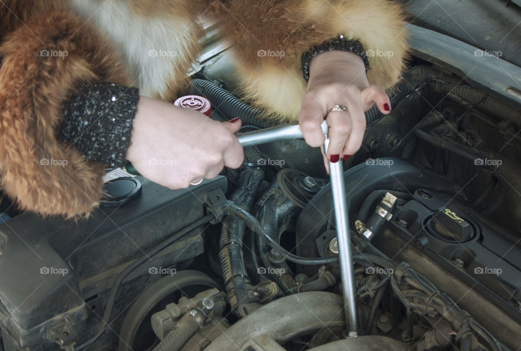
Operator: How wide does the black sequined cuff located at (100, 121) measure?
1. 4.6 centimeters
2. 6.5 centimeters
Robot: 2. 6.5 centimeters
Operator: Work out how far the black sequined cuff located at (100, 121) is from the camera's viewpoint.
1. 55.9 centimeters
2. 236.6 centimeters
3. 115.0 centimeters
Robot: 1. 55.9 centimeters
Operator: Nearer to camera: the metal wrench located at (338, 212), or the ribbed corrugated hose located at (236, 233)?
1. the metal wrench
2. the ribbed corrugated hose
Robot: 1. the metal wrench
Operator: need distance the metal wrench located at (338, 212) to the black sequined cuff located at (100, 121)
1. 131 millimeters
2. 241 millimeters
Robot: 2. 241 millimeters
